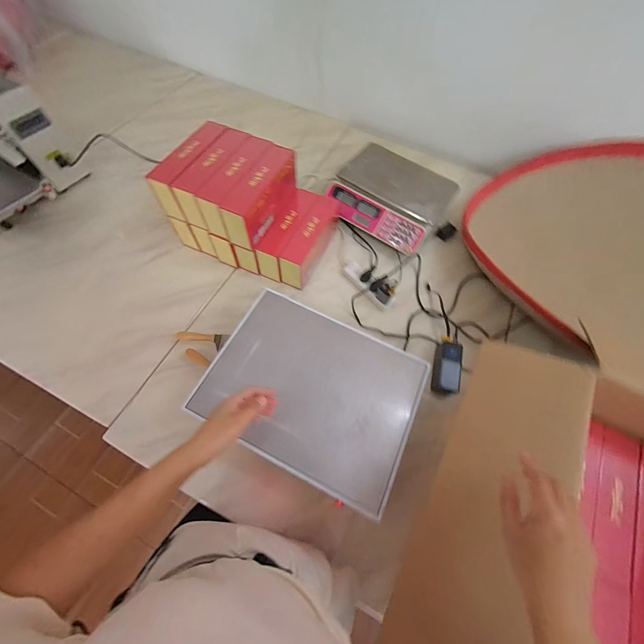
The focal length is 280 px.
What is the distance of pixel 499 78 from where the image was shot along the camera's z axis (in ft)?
3.308

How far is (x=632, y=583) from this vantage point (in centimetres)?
46.7

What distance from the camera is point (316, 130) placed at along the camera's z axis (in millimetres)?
1177

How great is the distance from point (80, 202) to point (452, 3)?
1.408m

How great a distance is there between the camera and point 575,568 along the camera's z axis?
10.38 inches

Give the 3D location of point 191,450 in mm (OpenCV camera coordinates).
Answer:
(-167, 163, 359)

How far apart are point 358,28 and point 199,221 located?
97.0 centimetres

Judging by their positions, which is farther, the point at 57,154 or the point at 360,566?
the point at 57,154

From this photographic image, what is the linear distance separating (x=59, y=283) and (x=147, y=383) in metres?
0.492

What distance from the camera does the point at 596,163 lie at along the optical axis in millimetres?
899

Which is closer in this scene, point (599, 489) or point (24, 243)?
point (599, 489)

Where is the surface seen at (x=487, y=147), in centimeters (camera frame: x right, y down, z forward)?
(67.0, -70.4, 113.9)

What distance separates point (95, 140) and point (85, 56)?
65.6cm

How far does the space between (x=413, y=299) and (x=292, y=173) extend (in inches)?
19.34

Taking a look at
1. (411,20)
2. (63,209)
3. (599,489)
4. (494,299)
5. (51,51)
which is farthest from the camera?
(51,51)

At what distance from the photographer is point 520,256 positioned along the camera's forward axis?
3.594 ft

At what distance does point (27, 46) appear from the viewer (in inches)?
45.94

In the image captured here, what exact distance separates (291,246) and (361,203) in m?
0.291

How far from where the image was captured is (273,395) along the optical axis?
1.479 ft

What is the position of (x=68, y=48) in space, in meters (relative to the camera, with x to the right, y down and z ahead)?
(-1.116, -1.200, 1.237)

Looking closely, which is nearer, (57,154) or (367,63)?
(57,154)

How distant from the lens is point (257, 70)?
168.9 cm

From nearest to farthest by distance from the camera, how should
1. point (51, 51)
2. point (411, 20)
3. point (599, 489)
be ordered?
point (599, 489), point (411, 20), point (51, 51)
